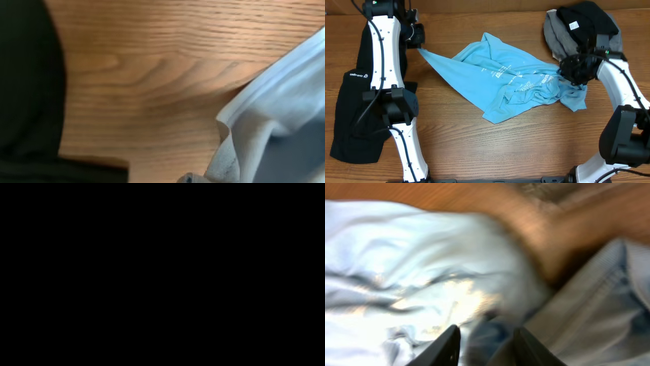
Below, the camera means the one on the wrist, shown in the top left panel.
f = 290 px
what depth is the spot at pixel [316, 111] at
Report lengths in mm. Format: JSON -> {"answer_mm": 243}
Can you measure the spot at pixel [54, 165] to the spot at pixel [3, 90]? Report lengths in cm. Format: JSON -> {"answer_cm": 7.5}
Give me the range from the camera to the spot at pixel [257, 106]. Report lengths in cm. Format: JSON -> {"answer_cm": 25.0}
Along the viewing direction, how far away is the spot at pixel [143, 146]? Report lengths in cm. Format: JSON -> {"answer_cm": 26.7}
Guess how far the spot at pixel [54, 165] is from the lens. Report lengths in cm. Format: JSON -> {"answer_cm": 26.8}
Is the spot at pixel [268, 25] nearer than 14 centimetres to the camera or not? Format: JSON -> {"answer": false}
